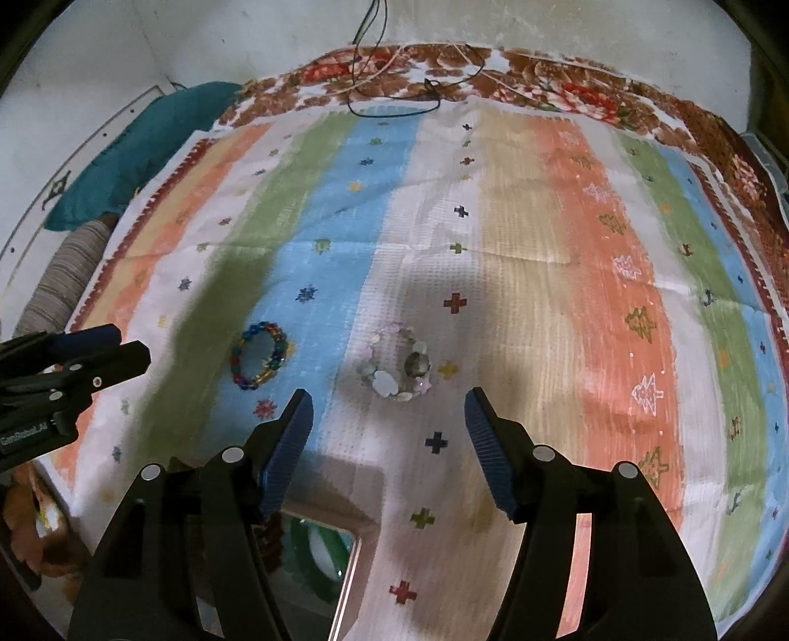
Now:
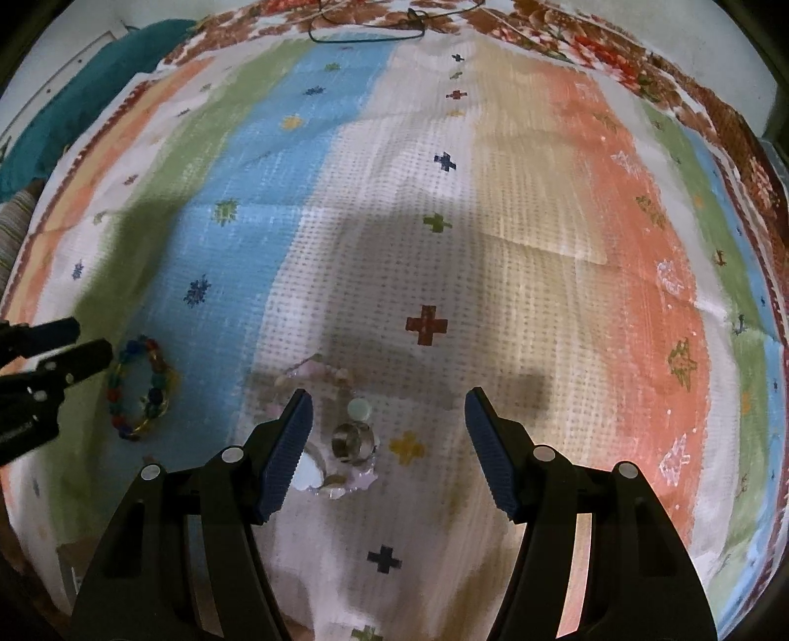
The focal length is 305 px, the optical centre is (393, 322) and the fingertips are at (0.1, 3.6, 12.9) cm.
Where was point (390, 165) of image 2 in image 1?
[427, 216]
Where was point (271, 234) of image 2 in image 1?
[357, 259]
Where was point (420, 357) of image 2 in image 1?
[453, 320]
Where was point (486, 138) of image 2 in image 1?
[488, 192]
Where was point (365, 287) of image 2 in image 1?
[418, 285]
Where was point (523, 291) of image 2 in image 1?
[512, 281]
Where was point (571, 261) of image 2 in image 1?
[544, 263]
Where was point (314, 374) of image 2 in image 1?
[392, 332]
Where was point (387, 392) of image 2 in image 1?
[435, 340]
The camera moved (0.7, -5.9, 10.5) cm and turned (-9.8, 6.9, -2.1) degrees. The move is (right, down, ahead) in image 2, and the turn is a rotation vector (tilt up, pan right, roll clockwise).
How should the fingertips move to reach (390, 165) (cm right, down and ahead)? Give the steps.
Same point in image 1: (427, 216)
Lens distortion: too large to triangulate
Depth by eye ≈ 18.1 cm
Right of the camera ≈ -0.2 cm
Down from the camera ≈ -10.3 cm
From the fingertips = (right, down, depth) − fingertips = (-0.2, -10.3, 18.1) − (0.1, 3.6, 12.9) = (-0.3, -13.9, 5.2) cm
Would closing now pinch that exact spot? no
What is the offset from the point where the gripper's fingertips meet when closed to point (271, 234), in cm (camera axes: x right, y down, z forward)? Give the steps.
Same point in image 1: (357, 259)
Lens distortion: too large to triangulate
Depth by eye ≈ 16.8 cm
Right of the camera ≈ -7.4 cm
Down from the camera ≈ -5.3 cm
From the fingertips = (right, down, depth) − fingertips = (-7.4, -5.3, 16.8) − (0.1, 3.6, 12.9) = (-7.5, -8.9, 3.9) cm
Would closing now pinch that exact spot? no
